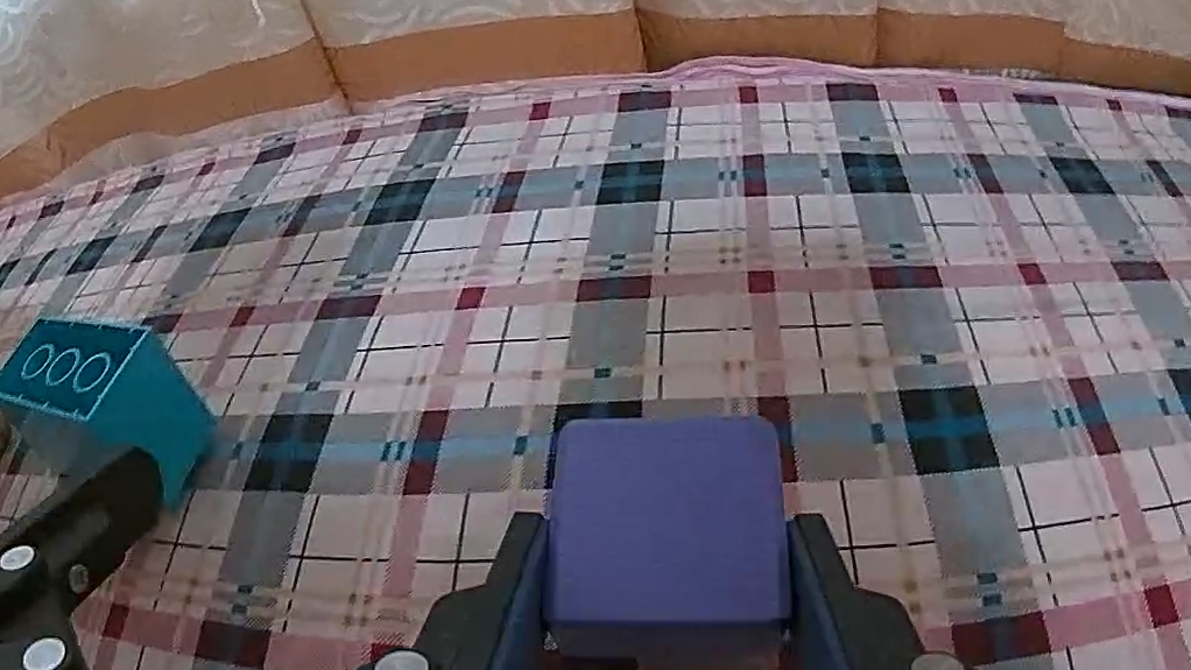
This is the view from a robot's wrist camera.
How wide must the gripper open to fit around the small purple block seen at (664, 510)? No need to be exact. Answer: 4 cm
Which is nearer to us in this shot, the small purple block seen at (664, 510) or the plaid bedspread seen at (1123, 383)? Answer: the small purple block
